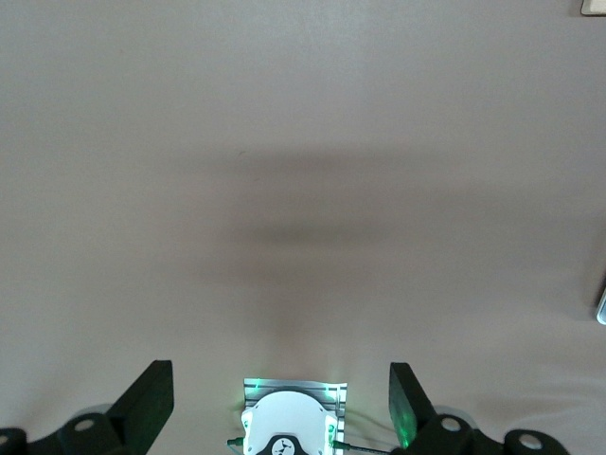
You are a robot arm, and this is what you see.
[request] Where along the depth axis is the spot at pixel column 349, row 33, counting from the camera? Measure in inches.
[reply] Roughly 17.9 inches from the viewpoint.
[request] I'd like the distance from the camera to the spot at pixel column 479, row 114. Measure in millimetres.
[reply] About 485 millimetres.
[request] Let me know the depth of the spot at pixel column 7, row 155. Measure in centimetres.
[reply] Roughly 53.6 centimetres from the viewpoint.
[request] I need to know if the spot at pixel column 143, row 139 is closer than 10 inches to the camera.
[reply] nope
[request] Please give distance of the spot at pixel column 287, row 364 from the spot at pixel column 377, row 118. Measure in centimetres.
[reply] Estimated: 45.4 centimetres.
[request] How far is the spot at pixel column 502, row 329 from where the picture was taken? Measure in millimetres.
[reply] Roughly 623 millimetres.
